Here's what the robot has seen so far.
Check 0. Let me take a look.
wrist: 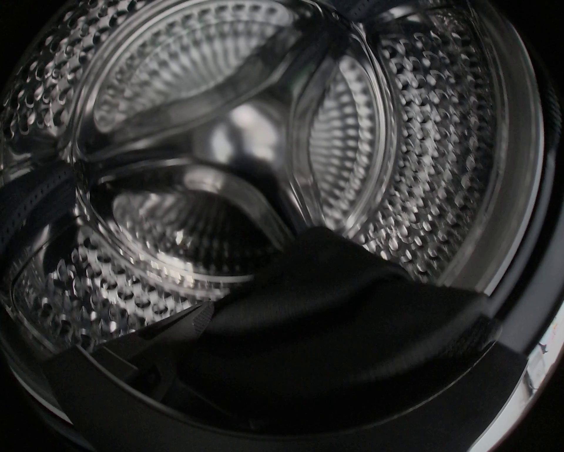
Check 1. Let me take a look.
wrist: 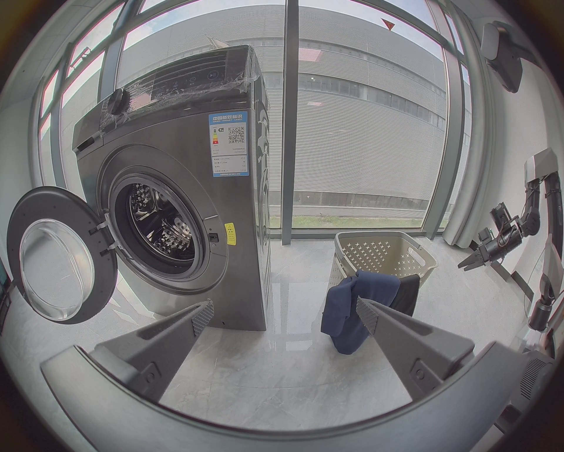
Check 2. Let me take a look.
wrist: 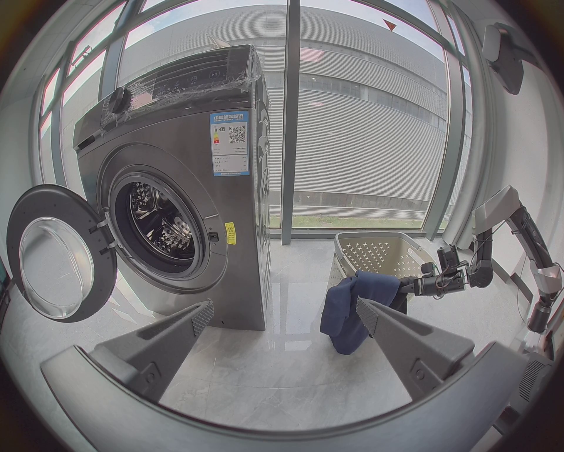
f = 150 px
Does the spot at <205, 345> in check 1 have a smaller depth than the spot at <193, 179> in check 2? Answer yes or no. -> no
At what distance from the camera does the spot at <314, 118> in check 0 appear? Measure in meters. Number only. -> 0.153
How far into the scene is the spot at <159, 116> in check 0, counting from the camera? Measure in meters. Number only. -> 0.111
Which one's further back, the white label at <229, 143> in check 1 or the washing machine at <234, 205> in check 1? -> washing machine
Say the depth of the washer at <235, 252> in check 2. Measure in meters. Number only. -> 0.341
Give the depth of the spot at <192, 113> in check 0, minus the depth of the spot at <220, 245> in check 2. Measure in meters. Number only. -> -0.222
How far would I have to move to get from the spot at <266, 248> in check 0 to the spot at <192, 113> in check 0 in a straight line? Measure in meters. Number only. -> 0.197
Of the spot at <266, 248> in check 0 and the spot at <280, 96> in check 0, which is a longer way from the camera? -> spot at <266, 248> in check 0
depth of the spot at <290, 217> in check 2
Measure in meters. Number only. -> 1.016
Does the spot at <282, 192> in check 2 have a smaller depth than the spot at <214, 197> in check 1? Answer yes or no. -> no
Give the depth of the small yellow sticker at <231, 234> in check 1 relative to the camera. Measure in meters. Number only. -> 0.316
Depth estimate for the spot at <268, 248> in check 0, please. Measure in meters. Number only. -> 0.231
